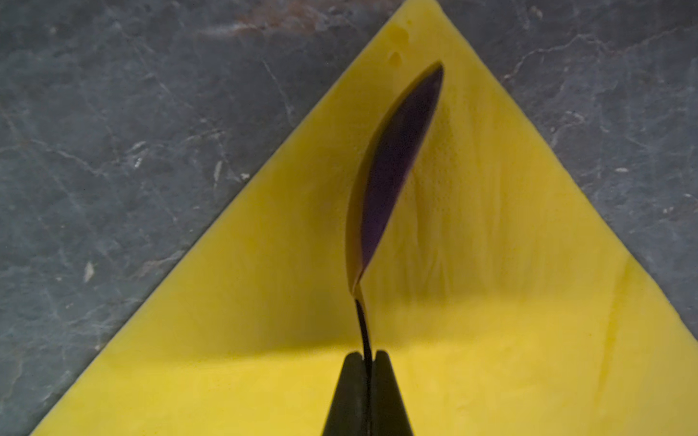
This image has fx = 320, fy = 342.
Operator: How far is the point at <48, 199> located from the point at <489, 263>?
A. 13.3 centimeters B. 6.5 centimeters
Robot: A. 13.3 centimeters
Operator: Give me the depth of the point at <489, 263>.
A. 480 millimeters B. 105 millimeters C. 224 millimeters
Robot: B. 105 millimeters
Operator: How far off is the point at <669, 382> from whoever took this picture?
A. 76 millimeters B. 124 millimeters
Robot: B. 124 millimeters
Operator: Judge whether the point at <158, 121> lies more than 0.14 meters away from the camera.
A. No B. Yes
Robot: A. No
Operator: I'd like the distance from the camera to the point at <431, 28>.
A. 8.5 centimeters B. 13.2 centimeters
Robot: A. 8.5 centimeters
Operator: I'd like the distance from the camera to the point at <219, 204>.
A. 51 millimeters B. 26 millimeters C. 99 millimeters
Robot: C. 99 millimeters
